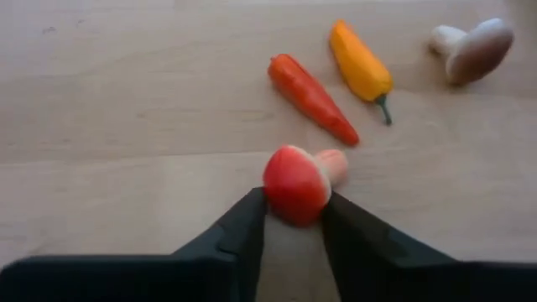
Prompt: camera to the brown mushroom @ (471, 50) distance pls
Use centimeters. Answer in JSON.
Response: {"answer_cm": 12.2}

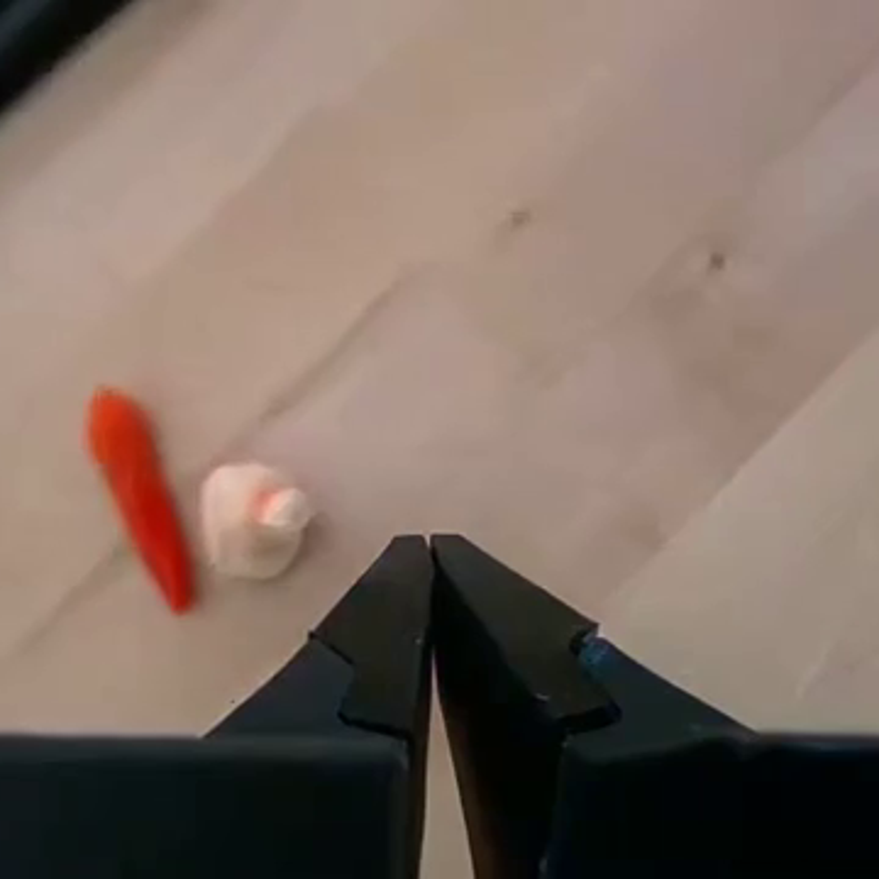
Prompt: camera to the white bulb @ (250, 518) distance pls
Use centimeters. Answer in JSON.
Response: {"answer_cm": 18.8}

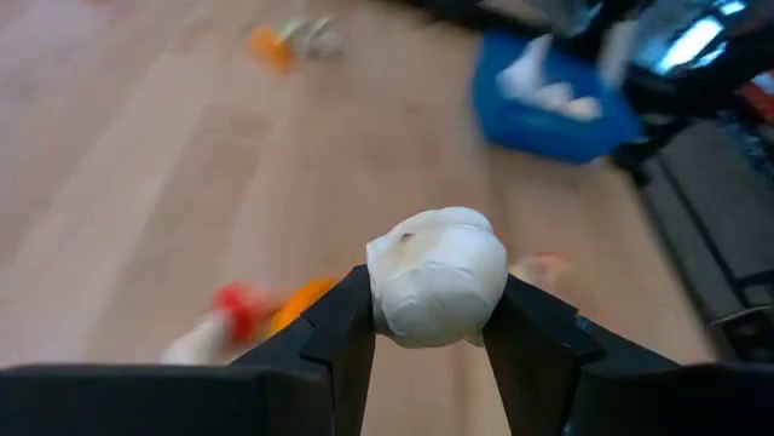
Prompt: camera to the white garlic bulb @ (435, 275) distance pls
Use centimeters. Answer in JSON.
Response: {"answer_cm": 8.4}

